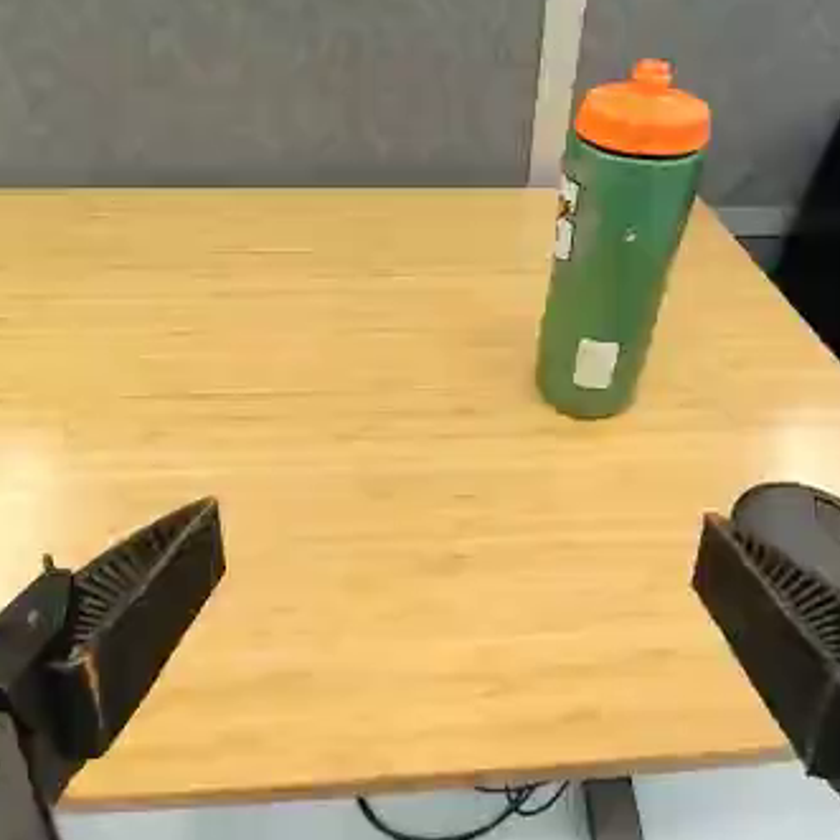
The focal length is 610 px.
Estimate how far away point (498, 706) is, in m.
0.27
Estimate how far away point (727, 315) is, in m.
0.52
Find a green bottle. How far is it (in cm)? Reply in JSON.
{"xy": [633, 153], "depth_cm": 29.8}
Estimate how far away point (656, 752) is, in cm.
25.7
